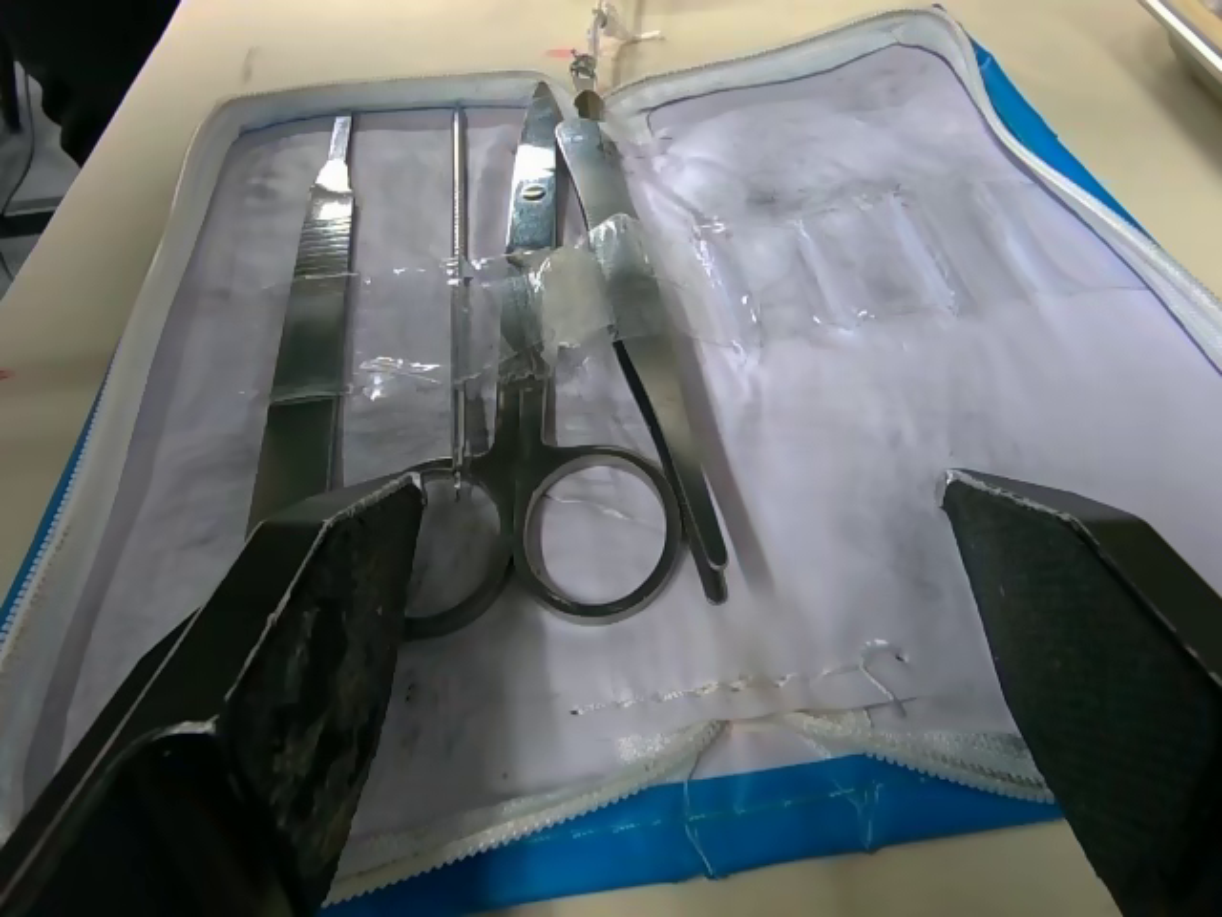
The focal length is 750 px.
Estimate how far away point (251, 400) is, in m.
0.116
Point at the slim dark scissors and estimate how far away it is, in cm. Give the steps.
Position in the image: (520, 467)
Opposite edges: (470, 460), (681, 523)
Size in the image = sqrt((681 - 470)^2 + (523 - 460)^2) = 220 px
Physical size ≈ 3.1 cm
Distance from the camera = focal length * physical size / size in the image = 750 * 3.1 / 220 = 10.6 cm
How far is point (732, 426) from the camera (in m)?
0.107
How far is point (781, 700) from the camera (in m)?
0.084
